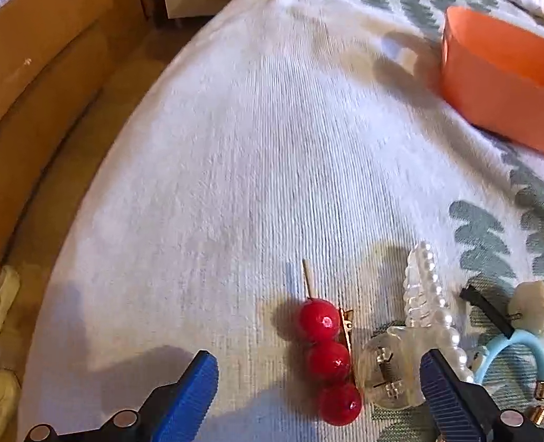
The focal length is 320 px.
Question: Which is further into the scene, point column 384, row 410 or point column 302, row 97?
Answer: Point column 302, row 97 sits farther back.

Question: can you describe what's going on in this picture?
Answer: a gripper with dark, rounded fingers is reaching in from the bottom of the view over a pale cloth with grey-green leaf shapes on it. near it is a little pile of trinkets, including shiny red beads, a clear piece, a row of pearly beads and a light blue curved item. an orange container sits at the upper right, and there's a brown surface off to the left.

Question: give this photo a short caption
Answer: gripper reaching toward small beaded trinkets on a cloth

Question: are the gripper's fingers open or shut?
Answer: they're open, with a gap between them.

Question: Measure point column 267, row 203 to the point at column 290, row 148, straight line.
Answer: Around 4.3 centimetres, point to point.

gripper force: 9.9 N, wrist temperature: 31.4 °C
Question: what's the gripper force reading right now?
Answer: 9.9 N

